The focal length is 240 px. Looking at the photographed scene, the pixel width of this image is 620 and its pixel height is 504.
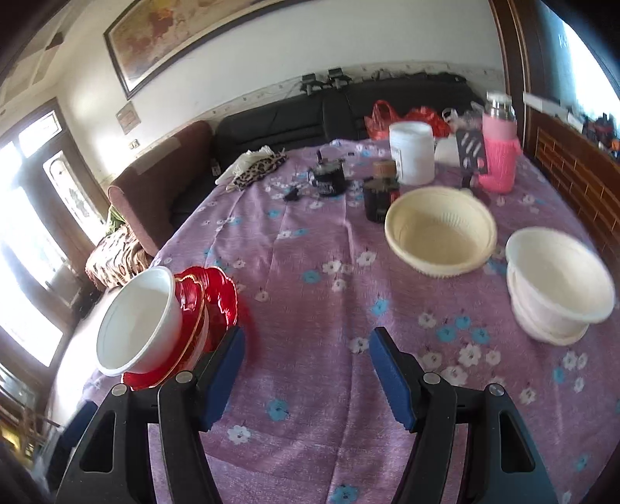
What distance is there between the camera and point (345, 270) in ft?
0.999

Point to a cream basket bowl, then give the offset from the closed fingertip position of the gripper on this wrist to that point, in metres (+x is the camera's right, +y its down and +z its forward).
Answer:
(442, 233), offset (0.193, -0.086, 0.168)

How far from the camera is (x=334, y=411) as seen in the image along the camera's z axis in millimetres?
193

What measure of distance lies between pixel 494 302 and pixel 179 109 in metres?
2.326

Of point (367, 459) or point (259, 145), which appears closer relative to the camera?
point (367, 459)

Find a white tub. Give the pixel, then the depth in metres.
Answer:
[411, 155], 0.354 metres

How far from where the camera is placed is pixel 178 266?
1.366ft

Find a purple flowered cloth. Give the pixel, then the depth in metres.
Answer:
[310,271], 0.324 metres

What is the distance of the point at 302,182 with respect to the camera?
516 millimetres

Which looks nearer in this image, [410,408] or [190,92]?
[410,408]

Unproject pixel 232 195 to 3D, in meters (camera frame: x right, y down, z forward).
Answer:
(-0.191, -0.188, 0.578)

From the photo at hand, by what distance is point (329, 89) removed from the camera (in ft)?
3.857

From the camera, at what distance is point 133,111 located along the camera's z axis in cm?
148.9

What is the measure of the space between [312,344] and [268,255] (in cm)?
16.9

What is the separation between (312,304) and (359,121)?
4.269 ft

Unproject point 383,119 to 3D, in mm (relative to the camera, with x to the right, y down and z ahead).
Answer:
(359, -685, 899)

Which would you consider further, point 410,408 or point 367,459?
point 367,459

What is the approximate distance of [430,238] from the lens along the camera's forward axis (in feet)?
0.978

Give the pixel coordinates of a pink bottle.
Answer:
(500, 155)

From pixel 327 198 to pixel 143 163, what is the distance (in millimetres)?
1304

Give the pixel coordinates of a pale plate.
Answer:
[558, 335]

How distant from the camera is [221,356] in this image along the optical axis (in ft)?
0.297
